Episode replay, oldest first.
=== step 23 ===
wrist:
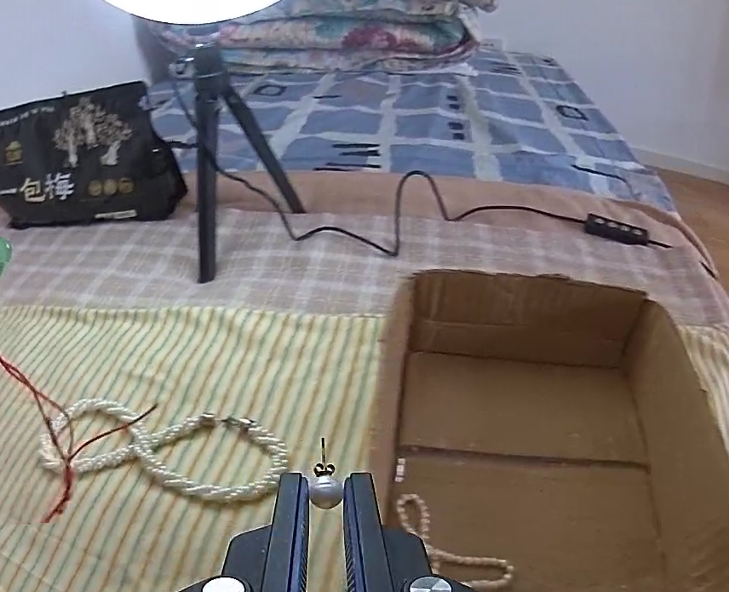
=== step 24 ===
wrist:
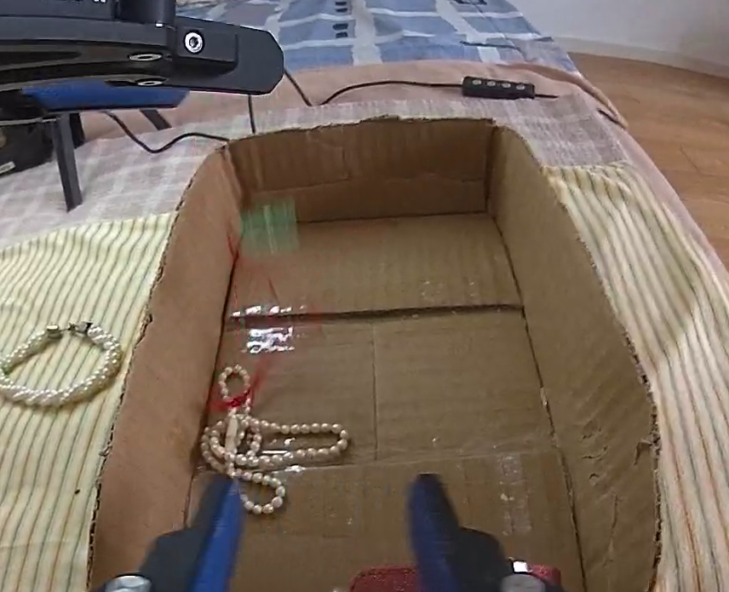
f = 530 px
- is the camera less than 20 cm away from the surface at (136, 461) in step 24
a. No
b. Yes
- b
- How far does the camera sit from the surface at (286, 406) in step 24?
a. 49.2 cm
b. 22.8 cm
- b
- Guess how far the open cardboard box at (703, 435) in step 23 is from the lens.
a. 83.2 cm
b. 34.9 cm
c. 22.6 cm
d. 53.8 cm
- c
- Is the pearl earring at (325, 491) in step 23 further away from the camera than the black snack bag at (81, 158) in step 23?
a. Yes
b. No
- b
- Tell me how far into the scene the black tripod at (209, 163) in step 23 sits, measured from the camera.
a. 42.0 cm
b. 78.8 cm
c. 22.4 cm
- a
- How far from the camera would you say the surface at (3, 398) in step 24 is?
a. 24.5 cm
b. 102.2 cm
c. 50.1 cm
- a
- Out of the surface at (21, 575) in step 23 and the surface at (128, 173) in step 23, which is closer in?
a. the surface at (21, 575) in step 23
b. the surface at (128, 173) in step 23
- a
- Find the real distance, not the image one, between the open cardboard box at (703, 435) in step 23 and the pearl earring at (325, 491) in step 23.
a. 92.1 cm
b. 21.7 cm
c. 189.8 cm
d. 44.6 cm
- b
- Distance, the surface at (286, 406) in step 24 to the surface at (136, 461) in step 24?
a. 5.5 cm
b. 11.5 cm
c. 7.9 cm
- c
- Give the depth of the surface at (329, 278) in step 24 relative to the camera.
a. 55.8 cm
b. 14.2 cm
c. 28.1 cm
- c
